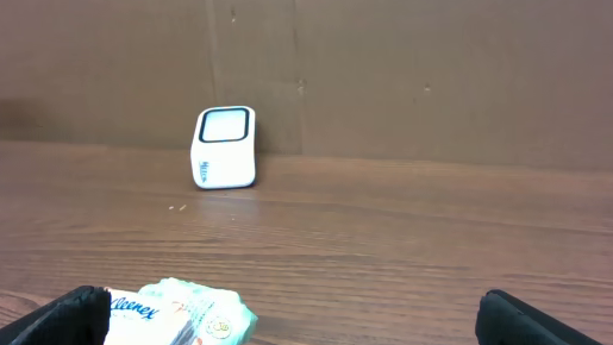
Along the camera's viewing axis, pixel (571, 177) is 54.6 cm out.
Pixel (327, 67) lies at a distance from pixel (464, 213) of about 28.8 cm.
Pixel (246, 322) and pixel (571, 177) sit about 53.5 cm from each other.
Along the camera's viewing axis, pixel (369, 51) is 56.6 cm out.
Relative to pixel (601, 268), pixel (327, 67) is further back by 21.1 cm.
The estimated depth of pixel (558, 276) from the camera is 37.0 cm.
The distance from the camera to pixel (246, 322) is 19.8 cm.
